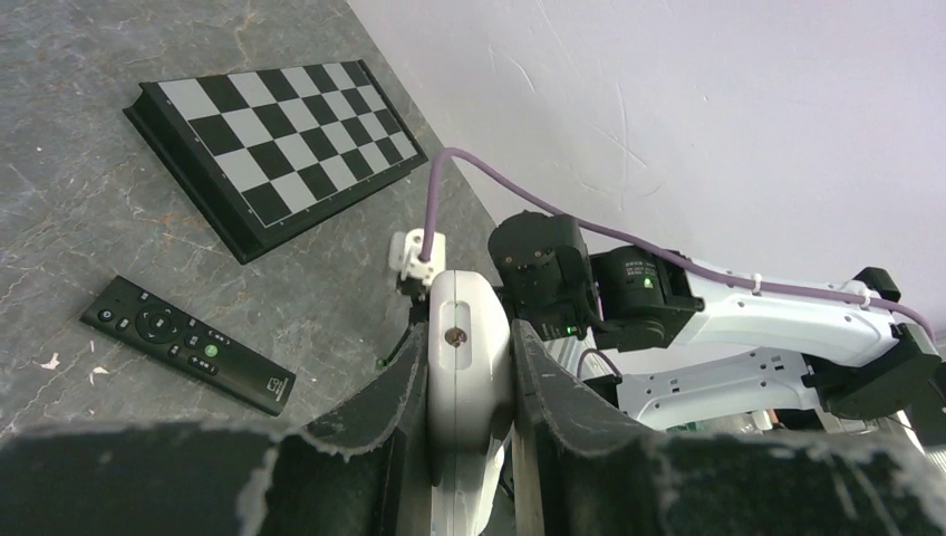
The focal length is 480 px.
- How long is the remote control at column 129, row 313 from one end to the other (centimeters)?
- That's around 14.9 centimeters.
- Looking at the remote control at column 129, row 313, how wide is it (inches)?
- I'd estimate 1.4 inches.
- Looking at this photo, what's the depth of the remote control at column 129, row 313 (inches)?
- 12.9 inches or so.
